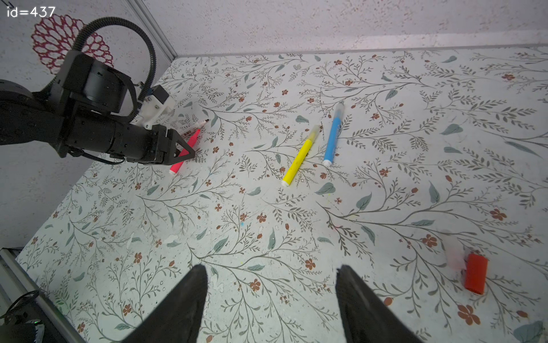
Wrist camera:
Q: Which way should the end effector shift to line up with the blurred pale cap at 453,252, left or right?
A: Right
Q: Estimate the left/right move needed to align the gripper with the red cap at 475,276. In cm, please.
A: Right 23.5 cm
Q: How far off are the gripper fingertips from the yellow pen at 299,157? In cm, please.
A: 27.8 cm
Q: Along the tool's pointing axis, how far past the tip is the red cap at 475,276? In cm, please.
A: 7.9 cm
